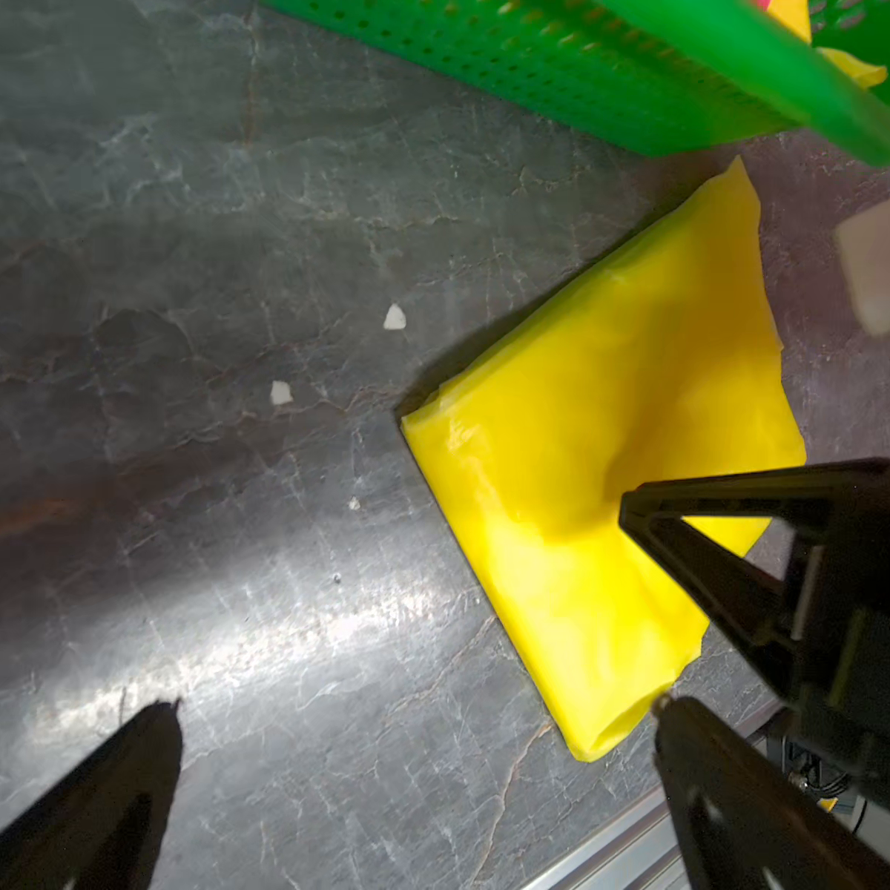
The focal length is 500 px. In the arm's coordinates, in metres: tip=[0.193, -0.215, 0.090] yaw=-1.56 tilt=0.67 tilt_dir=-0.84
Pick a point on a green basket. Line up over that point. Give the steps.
Green basket: at (664, 76)
Spot straight below the gripper: (294, 594)
Gap right in the image ≈ 0.099 m
Gap up in the image ≈ 0.153 m
Image right, in the arm's axes = (cos(yaw), sin(yaw)) = (cos(-1.56), sin(-1.56)) = (0.011, -1.000)
Image up, in the arm's axes = (-sin(yaw), cos(yaw)) = (1.000, 0.011)
Move = gap right × image right + gap up × image up = 0.099 × (0.011, -1.000) + 0.153 × (1.000, 0.011) = (0.154, -0.097) m
Goal = tip + move = (0.193, -0.215) + (0.154, -0.097) = (0.347, -0.312) m
Distance to move = √(0.154² + (-0.097)²) = 0.182 m
Already lined up (within 0.02 m)? 0.182 ≥ 0.02, so no
